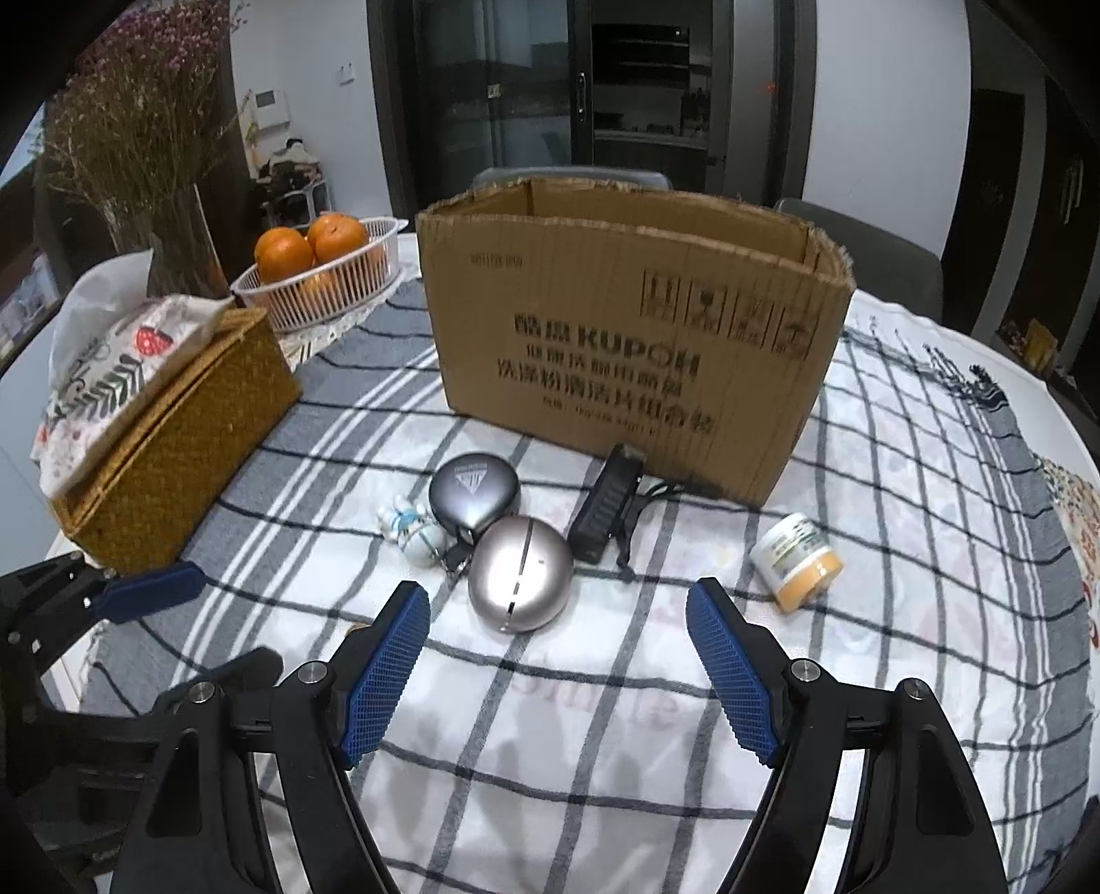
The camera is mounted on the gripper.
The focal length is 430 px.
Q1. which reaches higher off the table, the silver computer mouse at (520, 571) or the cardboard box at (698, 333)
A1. The cardboard box.

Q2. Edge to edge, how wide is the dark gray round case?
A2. Approx. 5.2 cm.

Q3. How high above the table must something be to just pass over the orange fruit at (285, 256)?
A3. Approx. 11.7 cm.

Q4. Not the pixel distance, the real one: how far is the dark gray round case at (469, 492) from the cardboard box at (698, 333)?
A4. Approx. 14.4 cm.

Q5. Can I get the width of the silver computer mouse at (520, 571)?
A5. Approx. 5.0 cm.

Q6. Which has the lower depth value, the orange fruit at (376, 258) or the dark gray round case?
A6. The dark gray round case.

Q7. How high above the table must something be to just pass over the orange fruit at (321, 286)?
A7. Approx. 5.8 cm.

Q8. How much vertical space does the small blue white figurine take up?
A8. Approx. 2.4 cm.

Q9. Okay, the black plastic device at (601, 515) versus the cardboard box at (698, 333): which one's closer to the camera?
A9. The cardboard box.

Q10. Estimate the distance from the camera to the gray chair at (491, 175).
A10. Approx. 60.5 cm.

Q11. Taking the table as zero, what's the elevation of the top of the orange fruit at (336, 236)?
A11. Approx. 11.3 cm.

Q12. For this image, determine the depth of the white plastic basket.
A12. Approx. 42.1 cm.

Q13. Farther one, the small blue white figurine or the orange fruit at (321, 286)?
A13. The orange fruit.

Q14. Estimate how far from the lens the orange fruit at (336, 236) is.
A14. Approx. 39.1 cm.

